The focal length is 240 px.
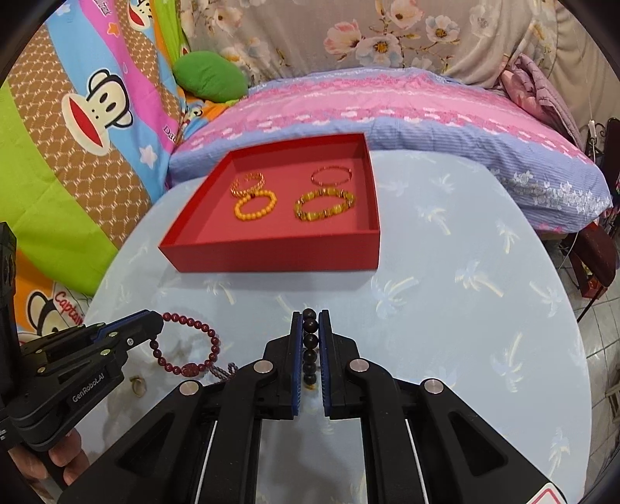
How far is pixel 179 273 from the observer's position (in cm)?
27.3

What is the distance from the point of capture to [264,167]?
15.86 inches

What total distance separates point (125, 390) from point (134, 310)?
0.360ft

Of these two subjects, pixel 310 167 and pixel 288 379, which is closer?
pixel 288 379

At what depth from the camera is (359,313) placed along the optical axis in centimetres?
19.9

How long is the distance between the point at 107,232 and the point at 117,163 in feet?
0.472

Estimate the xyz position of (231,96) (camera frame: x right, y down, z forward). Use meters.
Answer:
(-0.319, -0.657, 0.759)

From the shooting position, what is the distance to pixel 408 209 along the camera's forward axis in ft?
0.891

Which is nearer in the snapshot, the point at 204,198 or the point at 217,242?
the point at 217,242

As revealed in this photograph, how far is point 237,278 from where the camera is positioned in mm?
249

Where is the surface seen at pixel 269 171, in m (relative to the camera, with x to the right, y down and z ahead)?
(-0.073, -0.153, 0.391)

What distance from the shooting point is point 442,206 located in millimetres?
265

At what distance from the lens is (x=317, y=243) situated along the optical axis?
203mm

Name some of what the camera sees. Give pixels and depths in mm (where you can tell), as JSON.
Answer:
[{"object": "red tray", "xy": [271, 254], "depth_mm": 220}, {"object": "red bead bracelet", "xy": [186, 341]}, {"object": "dark bead bracelet", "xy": [310, 345]}]

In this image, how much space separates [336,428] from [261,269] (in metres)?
0.165

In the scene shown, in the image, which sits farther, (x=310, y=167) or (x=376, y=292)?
(x=310, y=167)

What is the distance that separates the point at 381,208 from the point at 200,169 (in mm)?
426

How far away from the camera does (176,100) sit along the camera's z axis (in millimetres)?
539
